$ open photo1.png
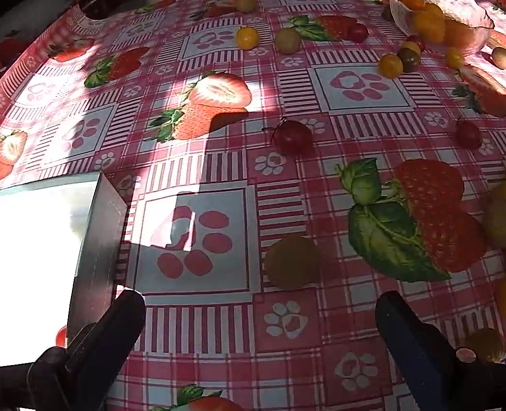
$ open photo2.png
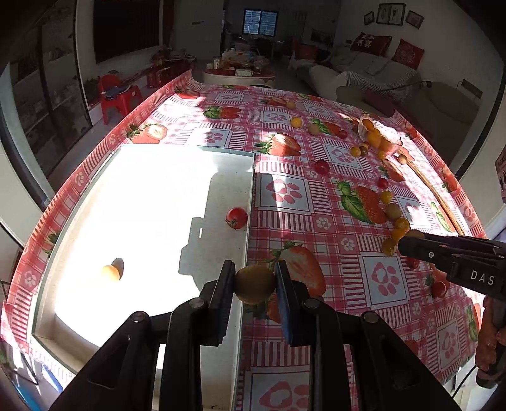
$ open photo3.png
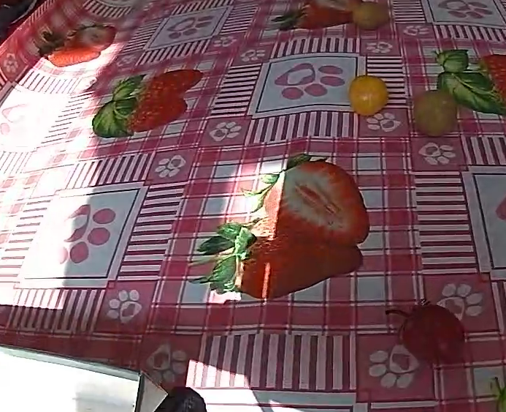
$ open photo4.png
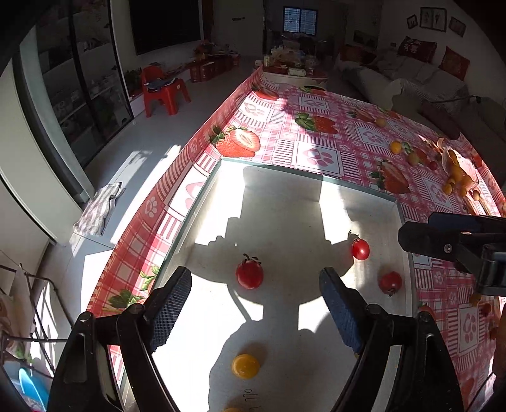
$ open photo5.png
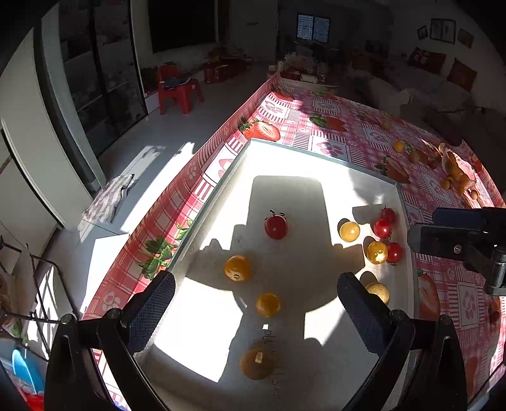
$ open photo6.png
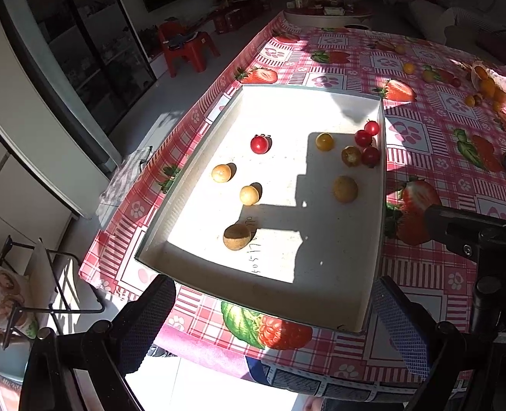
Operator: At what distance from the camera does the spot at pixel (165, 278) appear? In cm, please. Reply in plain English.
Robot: The spot at pixel (165, 278) sits about 9.9 centimeters away.
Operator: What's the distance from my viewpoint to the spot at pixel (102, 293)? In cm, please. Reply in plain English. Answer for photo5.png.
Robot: It's roughly 9.7 centimeters from the lens.
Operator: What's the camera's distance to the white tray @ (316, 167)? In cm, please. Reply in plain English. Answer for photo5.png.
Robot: 23.3 centimeters.
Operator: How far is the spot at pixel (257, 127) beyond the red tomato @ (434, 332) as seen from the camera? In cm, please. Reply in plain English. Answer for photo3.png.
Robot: Close to 12.9 centimeters.
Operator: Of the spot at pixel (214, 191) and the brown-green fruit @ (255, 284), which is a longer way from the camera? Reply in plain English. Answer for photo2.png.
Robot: That's the spot at pixel (214, 191).
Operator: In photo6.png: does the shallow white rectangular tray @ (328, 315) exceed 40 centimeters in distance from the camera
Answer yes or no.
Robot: No
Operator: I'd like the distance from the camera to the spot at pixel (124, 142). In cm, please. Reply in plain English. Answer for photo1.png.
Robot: Close to 21.4 centimeters.
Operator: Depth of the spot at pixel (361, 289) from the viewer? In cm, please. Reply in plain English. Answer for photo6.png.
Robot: Roughly 17.4 centimeters from the viewpoint.
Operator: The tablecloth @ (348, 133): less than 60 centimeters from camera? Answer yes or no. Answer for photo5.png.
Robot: Yes
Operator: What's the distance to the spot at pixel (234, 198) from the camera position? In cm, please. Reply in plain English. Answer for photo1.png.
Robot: Depth: 16.8 centimeters.
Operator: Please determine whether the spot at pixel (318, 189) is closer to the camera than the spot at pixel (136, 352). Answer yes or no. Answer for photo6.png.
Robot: No
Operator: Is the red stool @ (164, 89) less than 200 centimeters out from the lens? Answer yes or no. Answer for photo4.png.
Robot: Yes
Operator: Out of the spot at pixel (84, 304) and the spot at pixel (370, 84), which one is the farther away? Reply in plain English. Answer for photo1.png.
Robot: The spot at pixel (370, 84) is deeper.
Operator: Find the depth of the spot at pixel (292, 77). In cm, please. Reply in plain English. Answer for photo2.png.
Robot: 268.7 centimeters from the camera.
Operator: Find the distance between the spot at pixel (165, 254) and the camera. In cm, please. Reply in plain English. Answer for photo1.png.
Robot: It's about 15.4 centimeters away.
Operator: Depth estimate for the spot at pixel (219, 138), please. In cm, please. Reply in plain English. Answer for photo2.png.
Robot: 32.3 centimeters.
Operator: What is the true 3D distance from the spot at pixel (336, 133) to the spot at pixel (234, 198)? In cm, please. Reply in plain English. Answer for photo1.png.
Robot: That's roughly 8.0 centimeters.
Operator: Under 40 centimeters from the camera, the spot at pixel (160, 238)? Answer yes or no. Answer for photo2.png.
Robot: Yes
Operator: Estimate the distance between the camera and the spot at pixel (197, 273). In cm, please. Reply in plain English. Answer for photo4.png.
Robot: About 15.8 centimeters from the camera.
